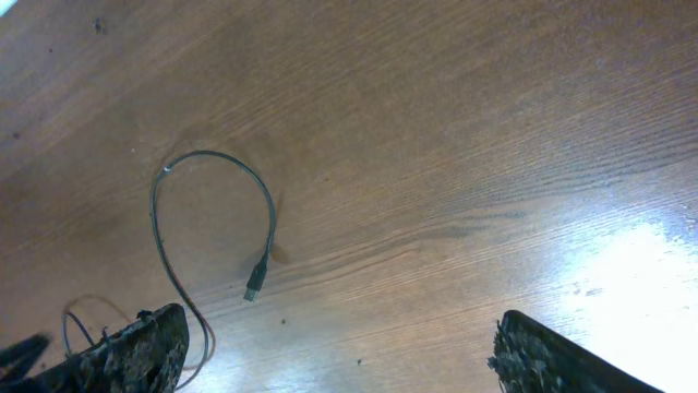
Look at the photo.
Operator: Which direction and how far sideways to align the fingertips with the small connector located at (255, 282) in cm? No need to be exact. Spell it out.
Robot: left ten centimetres
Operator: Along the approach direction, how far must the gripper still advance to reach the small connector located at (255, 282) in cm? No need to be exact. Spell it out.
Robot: twenty-five centimetres
